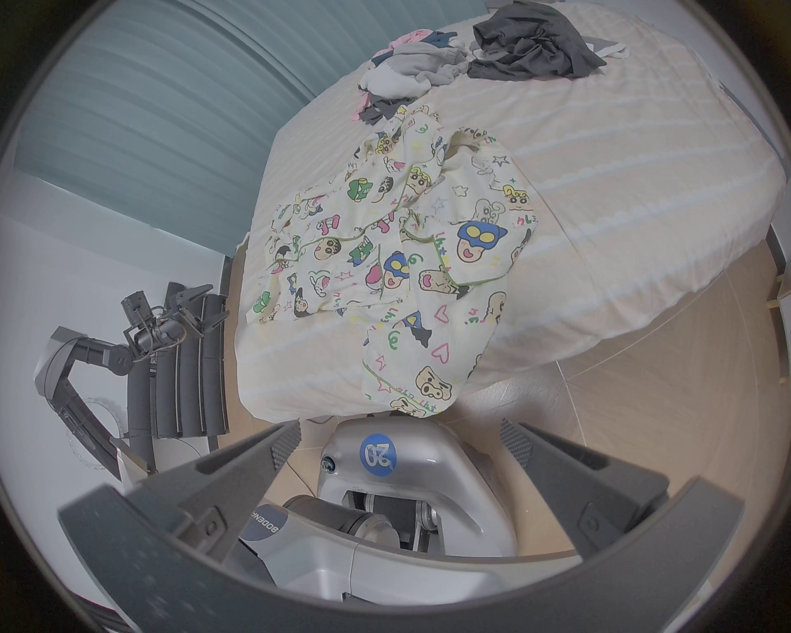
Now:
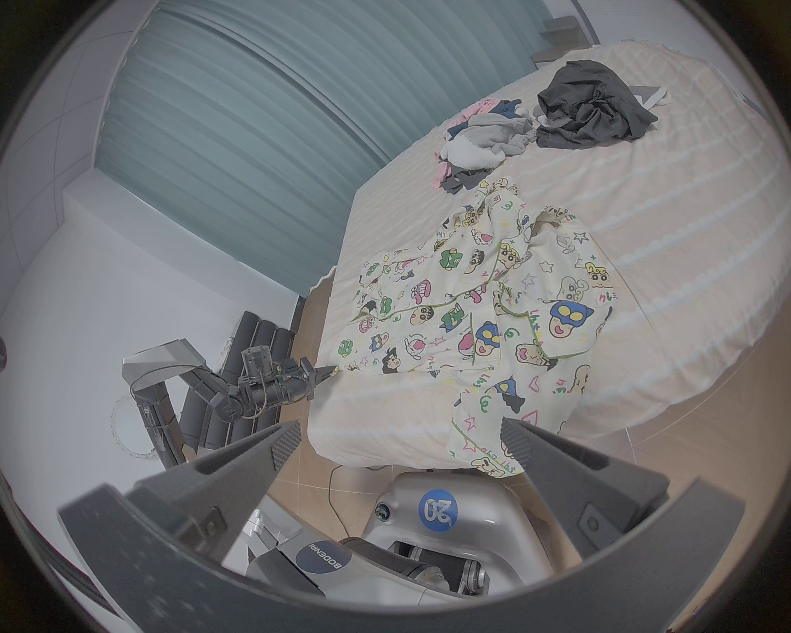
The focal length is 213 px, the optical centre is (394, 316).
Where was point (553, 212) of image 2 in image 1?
[470, 133]
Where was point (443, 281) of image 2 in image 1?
[352, 214]
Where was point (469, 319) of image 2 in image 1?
[377, 250]
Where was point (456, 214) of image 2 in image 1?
[367, 142]
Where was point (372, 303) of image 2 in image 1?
[285, 248]
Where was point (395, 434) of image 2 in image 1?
[312, 383]
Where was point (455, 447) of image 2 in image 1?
[370, 390]
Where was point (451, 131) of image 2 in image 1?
[375, 60]
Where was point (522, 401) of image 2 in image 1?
[429, 333]
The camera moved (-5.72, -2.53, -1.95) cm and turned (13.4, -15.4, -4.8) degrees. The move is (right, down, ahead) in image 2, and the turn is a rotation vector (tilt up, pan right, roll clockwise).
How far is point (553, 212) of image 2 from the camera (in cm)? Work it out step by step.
Match in image 1: (470, 133)
Lens distortion: too large to triangulate
Depth: about 27.1 cm
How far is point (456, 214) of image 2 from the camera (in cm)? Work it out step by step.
Match in image 1: (367, 142)
Lens distortion: too large to triangulate
Depth: about 40.5 cm
